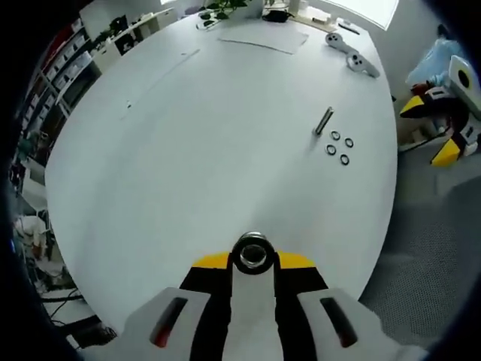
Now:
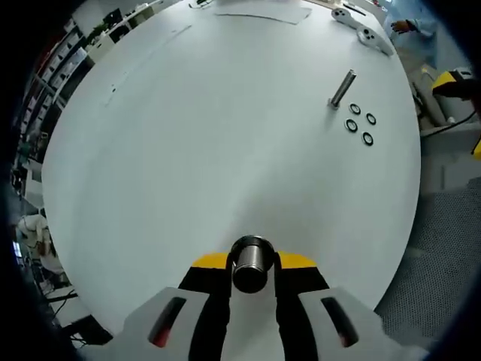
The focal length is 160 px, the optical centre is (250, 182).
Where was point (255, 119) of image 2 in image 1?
[254, 147]
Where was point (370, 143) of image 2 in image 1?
[346, 163]
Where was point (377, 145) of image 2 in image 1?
[353, 164]
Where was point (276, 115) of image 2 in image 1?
[270, 143]
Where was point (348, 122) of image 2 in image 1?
[328, 147]
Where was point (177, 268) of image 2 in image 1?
[190, 262]
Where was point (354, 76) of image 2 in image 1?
[332, 112]
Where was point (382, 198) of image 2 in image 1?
[356, 207]
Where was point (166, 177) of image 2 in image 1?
[183, 189]
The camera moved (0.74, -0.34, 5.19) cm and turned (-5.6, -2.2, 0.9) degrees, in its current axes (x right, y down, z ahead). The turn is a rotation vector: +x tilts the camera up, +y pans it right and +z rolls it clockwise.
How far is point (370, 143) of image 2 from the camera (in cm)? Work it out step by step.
Match in image 1: (346, 163)
Lens distortion: too large to triangulate
Estimated depth ≈ 15.4 cm
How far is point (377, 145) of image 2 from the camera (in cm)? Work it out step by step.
Match in image 1: (353, 164)
Lens distortion: too large to triangulate
Estimated depth ≈ 15.4 cm
